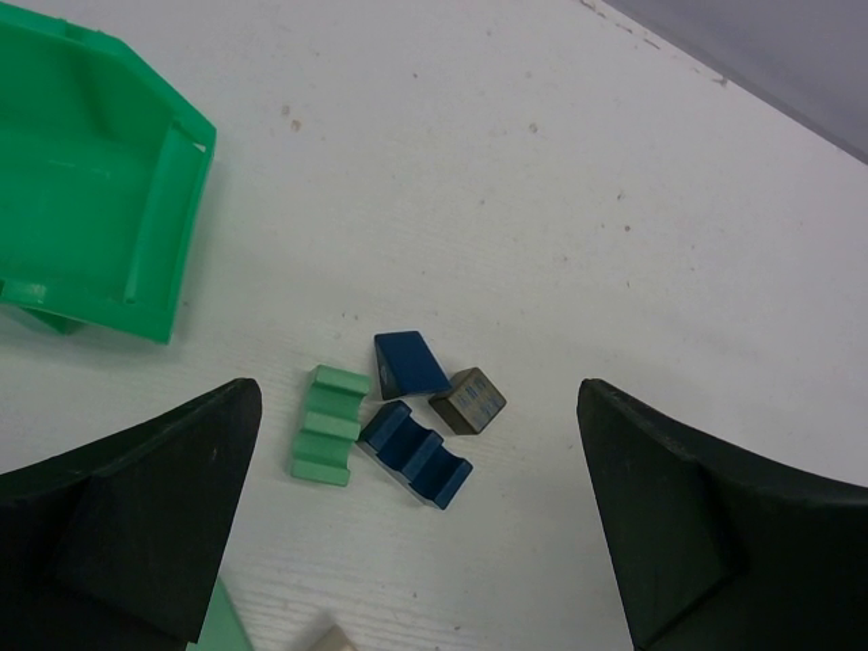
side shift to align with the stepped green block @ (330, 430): 0.050 m left
